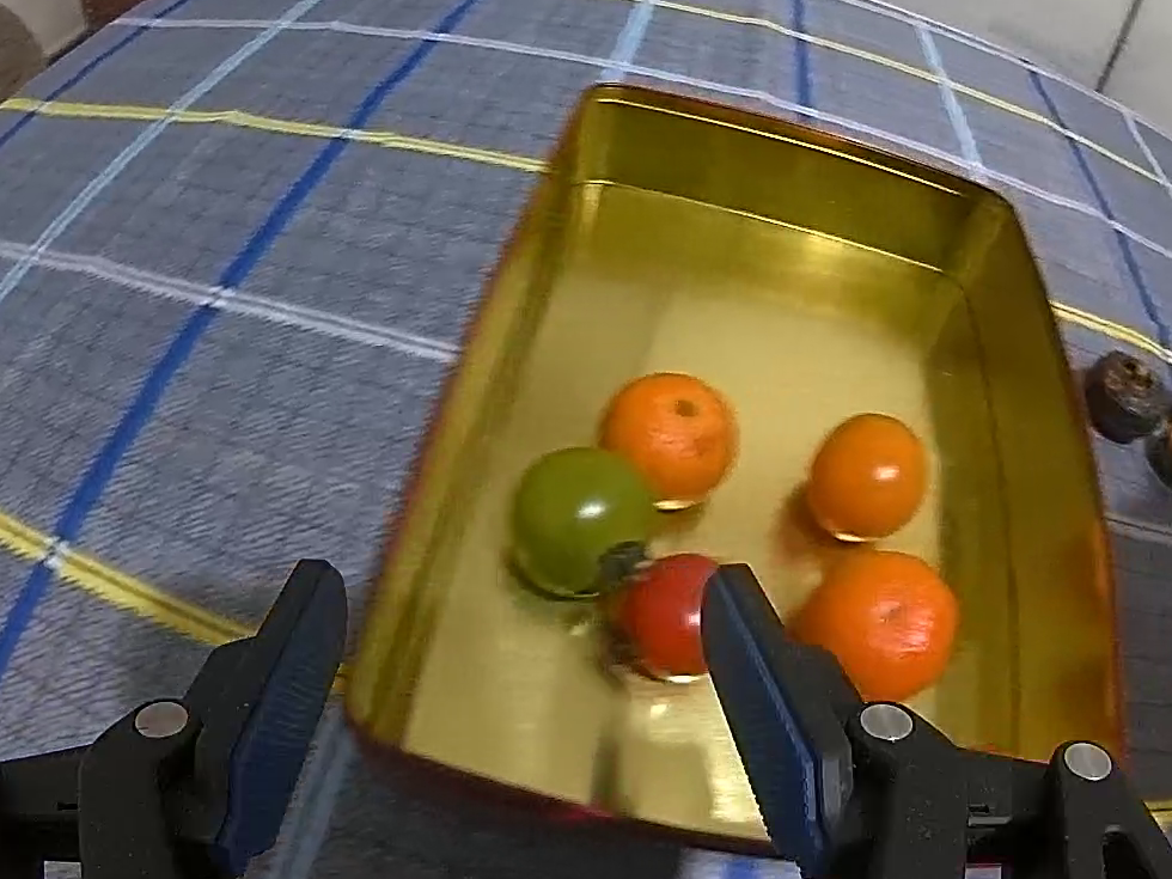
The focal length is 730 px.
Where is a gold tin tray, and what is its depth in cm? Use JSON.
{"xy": [769, 148], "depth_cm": 25.8}
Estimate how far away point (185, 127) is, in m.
0.32
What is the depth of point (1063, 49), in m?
0.67
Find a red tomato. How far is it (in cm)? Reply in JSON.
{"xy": [661, 627], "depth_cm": 15.7}
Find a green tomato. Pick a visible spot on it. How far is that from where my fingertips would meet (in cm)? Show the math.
Where the fingertips would meet: at (516, 573), depth ≈ 13.1 cm
Green tomato: at (578, 519), depth ≈ 16.7 cm
Ahead = object depth - fingertip depth = 16.7 - 13.1 = 3.6 cm
Right of the fingertips ≈ 1.4 cm
Down from the fingertips ≈ -0.3 cm
Distance = sqrt(ahead^2 + right^2 + down^2) = sqrt(3.6^2 + 1.4^2 + (-0.3)^2) = 3.9 cm
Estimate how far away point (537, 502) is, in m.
0.17
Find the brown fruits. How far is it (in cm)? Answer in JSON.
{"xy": [1122, 394], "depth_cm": 21.6}
